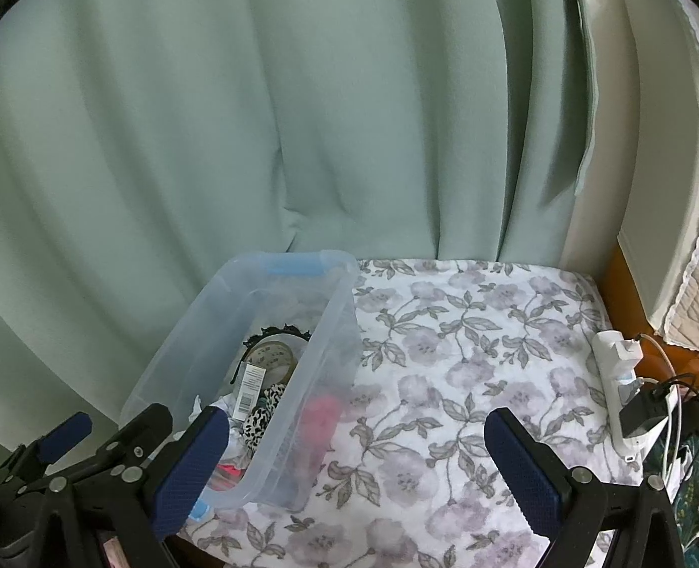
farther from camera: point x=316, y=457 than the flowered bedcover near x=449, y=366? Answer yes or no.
No
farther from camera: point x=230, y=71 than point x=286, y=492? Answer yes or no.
Yes
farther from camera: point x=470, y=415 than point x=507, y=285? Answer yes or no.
No
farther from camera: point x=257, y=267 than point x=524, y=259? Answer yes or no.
No
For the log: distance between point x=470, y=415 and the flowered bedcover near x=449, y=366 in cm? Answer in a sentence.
My estimate is 8.1 centimeters.
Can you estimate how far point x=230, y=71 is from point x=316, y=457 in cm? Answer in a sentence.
I get 56.2 centimeters.
